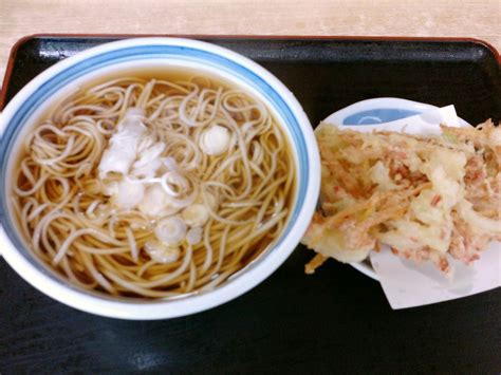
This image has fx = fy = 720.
Input: Say the depth of the soba noodle at column 154, row 186. (Unit: centimeters) Round it. Digits only.
Output: 42
Input: For a 30 cm opening, is the soba noodle at column 154, row 186 narrow enough? Return a boolean.
Output: true
